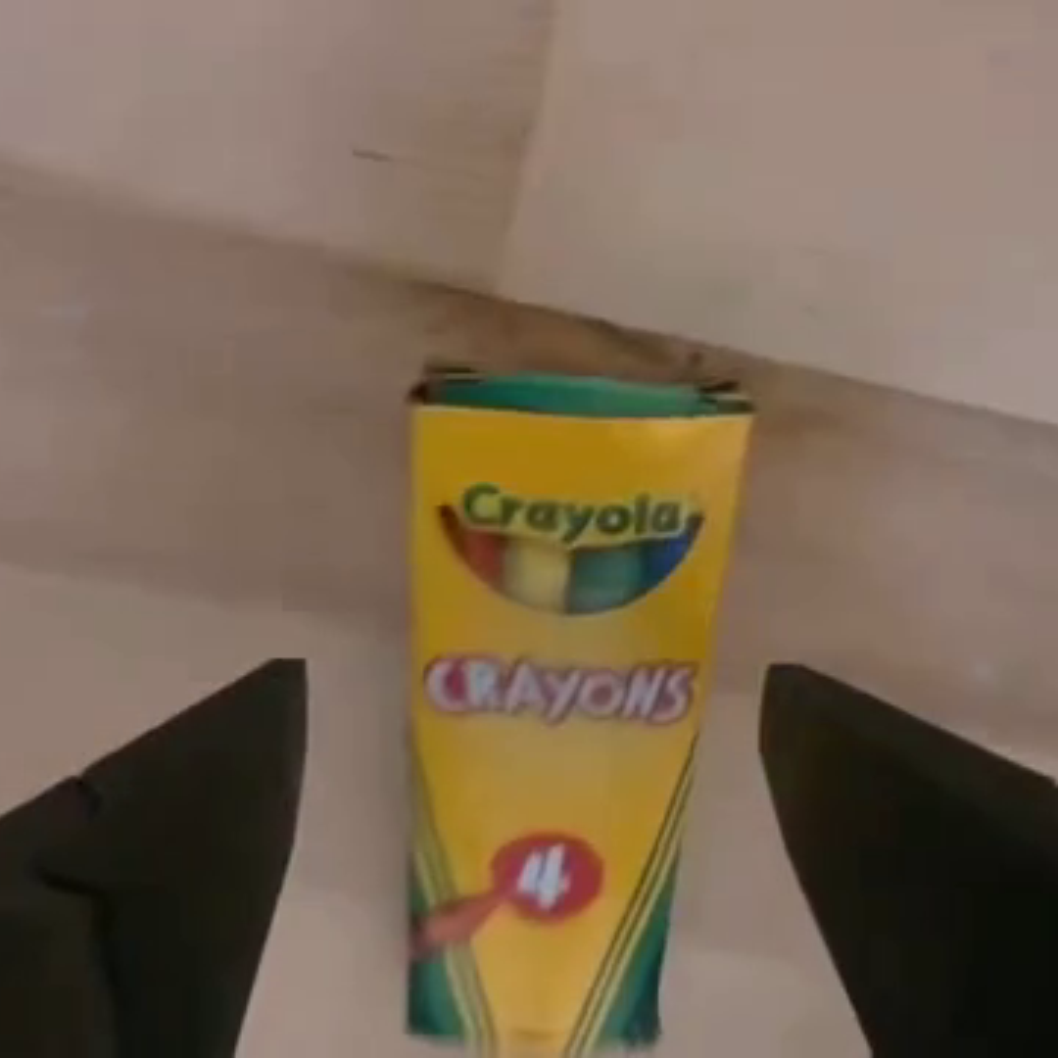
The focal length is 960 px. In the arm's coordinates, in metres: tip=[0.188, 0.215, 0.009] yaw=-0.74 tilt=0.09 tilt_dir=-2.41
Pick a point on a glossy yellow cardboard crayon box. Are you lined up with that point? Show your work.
Glossy yellow cardboard crayon box: pixel (559, 721)
Where the gripper would land: (554, 697)
Gap right in the picture ≈ 0.000 m
Gap up in the picture ≈ 0.001 m
Picture right, in the arm's axes = (cos(yaw), sin(yaw)) = (cos(-0.74), sin(-0.74)) = (0.738, -0.674)
Picture up, in the arm's axes = (-sin(yaw), cos(yaw)) = (0.674, 0.738)
Move = gap right * picture right + gap up * picture up = 0.000 * (0.738, -0.674) + 0.001 * (0.674, 0.738) = (0.001, 0.001) m
Goal = tip + move = (0.188, 0.215) + (0.001, 0.001) = (0.189, 0.216) m
Distance to move = sqrt(0.001^2 + 0.001^2) = 0.001 m
Lined up (within 0.02 m)? 0.001 < 0.02, so yes
